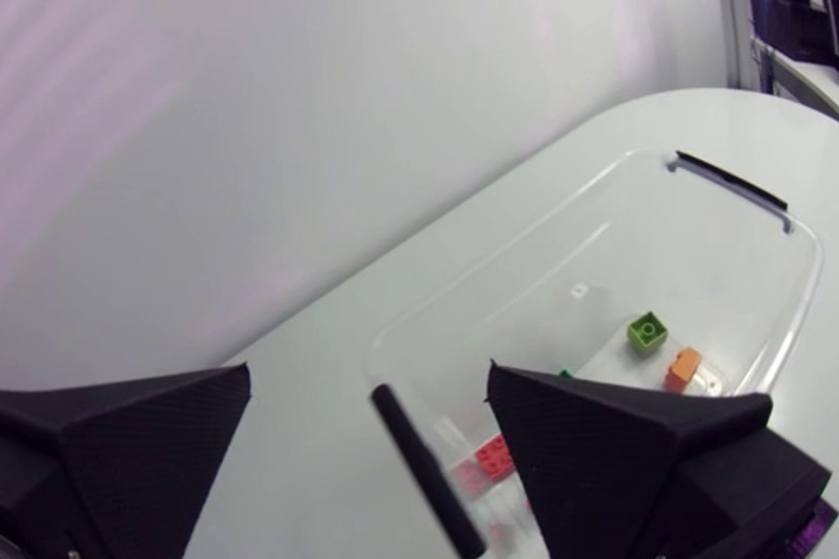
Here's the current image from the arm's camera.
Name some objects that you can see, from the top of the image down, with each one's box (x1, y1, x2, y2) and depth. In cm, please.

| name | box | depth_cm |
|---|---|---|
| green toy brick | [628, 312, 668, 355] | 29.4 |
| red toy brick | [474, 436, 515, 483] | 28.3 |

